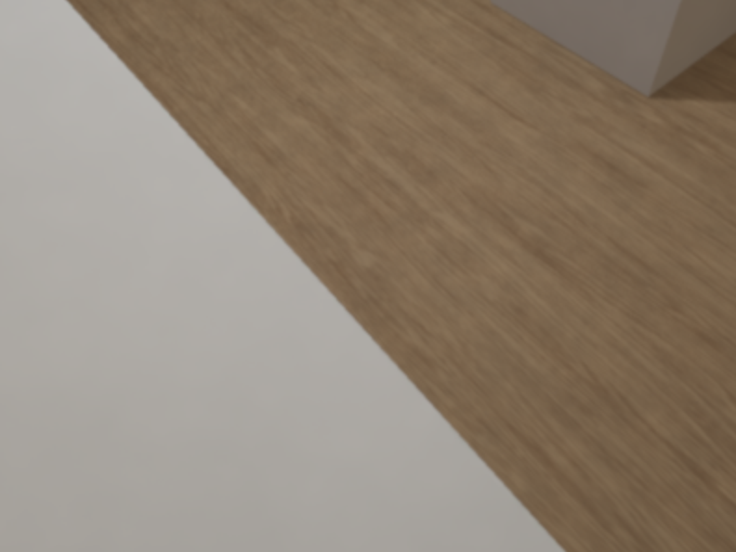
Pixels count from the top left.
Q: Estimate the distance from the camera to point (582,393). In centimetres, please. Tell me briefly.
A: About 98.3 cm from the camera.
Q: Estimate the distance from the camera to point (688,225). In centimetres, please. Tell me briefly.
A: About 111.4 cm from the camera.
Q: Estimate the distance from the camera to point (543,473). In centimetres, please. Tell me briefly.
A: About 92.9 cm from the camera.
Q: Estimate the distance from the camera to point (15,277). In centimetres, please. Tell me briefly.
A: About 28.3 cm from the camera.
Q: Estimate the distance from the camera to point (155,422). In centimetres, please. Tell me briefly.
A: About 24.1 cm from the camera.
